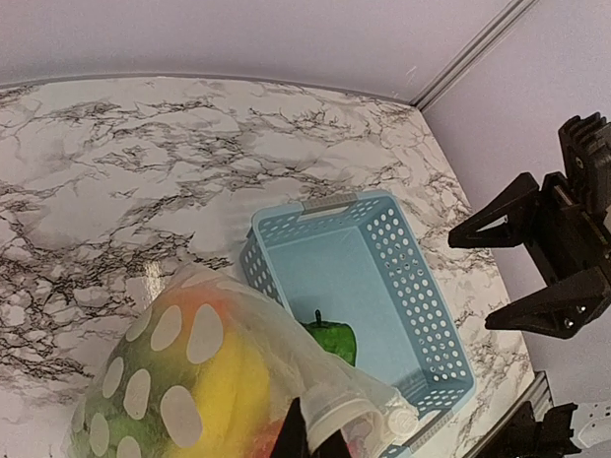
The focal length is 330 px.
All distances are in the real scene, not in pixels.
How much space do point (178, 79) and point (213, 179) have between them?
19.8cm

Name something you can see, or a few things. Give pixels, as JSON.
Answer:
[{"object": "bag", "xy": [214, 369]}]

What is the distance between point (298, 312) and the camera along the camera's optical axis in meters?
0.387

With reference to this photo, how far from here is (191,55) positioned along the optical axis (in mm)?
474

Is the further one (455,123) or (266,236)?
(455,123)

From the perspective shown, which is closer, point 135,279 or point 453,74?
point 135,279

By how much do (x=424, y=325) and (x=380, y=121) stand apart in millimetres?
429

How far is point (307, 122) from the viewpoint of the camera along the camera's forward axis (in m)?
0.552

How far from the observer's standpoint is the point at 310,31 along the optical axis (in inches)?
20.01

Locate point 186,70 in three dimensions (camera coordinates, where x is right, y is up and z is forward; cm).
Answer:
(-20.0, 26.8, 49.4)

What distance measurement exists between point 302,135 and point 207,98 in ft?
0.539

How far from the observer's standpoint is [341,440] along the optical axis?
66mm

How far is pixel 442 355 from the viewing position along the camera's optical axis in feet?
1.305

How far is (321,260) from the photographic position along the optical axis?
435 millimetres

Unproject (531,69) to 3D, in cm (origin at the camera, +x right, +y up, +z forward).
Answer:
(48.3, 34.6, 54.4)

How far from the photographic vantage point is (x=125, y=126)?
39.3cm

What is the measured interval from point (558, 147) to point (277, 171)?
22.17 inches

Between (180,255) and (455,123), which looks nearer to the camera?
(180,255)
